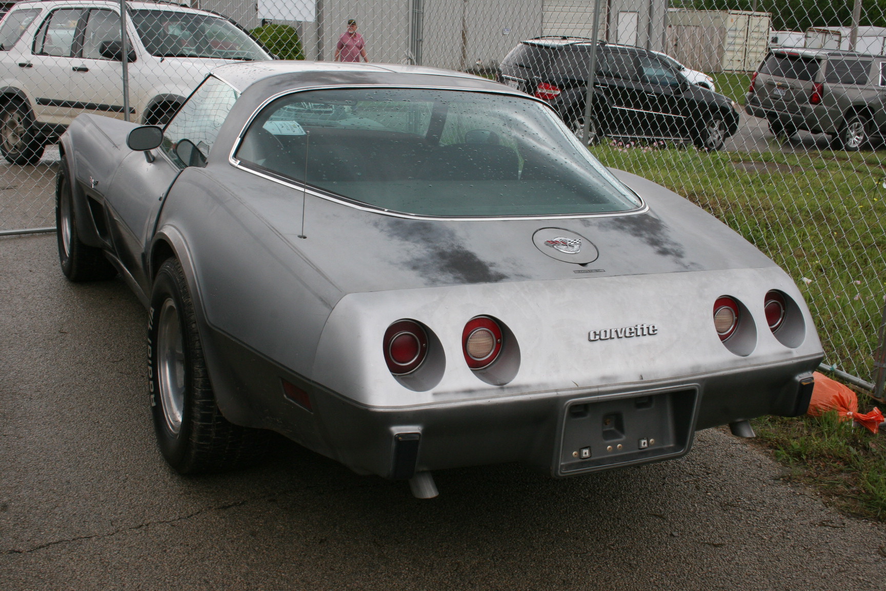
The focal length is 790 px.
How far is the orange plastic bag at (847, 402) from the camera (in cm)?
356.1
